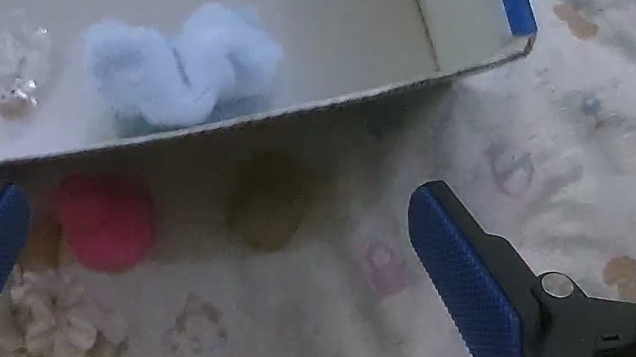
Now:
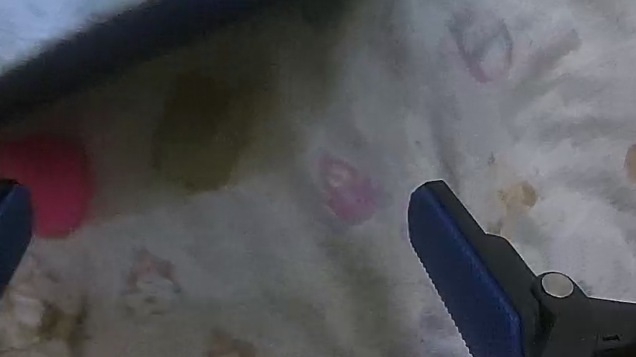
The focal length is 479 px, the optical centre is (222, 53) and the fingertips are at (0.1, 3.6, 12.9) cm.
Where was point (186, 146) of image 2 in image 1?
[252, 212]
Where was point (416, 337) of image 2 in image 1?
out of view
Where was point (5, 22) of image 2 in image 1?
[154, 85]
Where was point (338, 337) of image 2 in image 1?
out of view
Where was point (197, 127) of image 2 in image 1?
[264, 198]
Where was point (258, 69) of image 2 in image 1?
[324, 160]
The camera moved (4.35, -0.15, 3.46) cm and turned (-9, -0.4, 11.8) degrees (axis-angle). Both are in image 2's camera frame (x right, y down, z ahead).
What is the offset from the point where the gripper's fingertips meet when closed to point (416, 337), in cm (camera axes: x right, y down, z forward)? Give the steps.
Same point in image 1: out of view, so can't triangulate
Depth ≈ 14.1 cm
Right of the camera ≈ 7.0 cm
Down from the camera ≈ 10.3 cm
From the fingertips = (right, down, depth) - fingertips = (7.0, 10.3, 14.1) - (0.1, 3.6, 12.9) = (6.9, 6.7, 1.2) cm
Between the fingers? no
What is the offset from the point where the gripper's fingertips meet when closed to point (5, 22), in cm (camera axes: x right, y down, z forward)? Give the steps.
Same point in image 1: (154, 85)
Lens distortion: too large to triangulate
Depth ≈ 14.1 cm
Right of the camera ≈ -6.9 cm
Down from the camera ≈ -1.0 cm
From the fingertips = (right, down, depth) - fingertips = (-6.9, -1.0, 14.1) - (0.1, 3.6, 12.9) = (-7.0, -4.6, 1.2) cm
Between the fingers? no
